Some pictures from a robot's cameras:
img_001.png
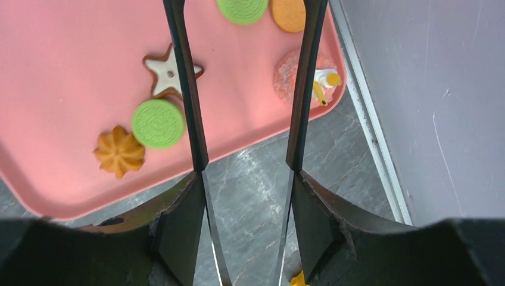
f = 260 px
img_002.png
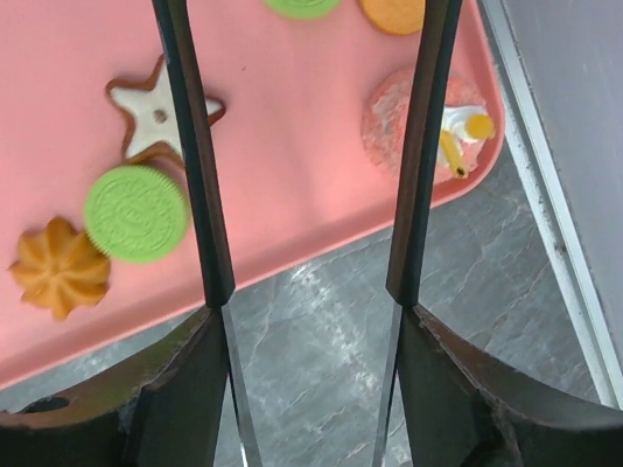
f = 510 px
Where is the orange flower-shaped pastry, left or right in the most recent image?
left

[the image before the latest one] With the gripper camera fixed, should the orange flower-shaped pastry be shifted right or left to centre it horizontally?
right

